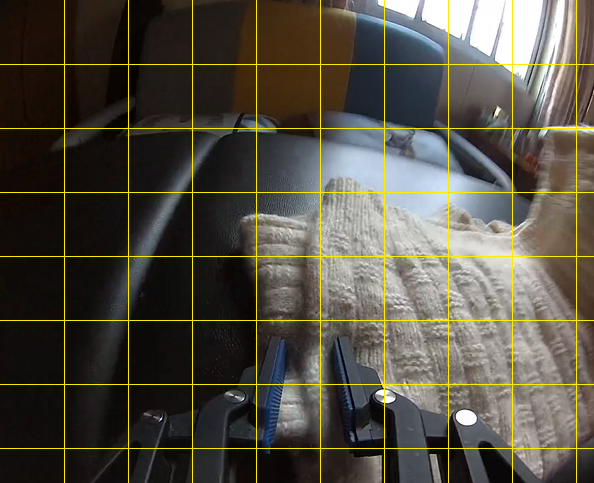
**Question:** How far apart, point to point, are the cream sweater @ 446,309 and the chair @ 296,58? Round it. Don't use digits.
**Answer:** ninety-two centimetres

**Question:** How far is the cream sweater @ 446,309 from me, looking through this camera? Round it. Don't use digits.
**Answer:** fourteen centimetres

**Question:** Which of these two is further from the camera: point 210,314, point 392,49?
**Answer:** point 392,49

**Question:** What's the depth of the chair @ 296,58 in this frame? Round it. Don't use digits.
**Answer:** seventy-eight centimetres

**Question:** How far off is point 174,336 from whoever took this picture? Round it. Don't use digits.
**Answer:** sixteen centimetres

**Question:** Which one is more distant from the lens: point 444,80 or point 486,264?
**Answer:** point 444,80

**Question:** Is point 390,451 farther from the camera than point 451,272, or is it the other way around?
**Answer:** point 451,272

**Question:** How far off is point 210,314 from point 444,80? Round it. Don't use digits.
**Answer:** one hundred forty-seven centimetres

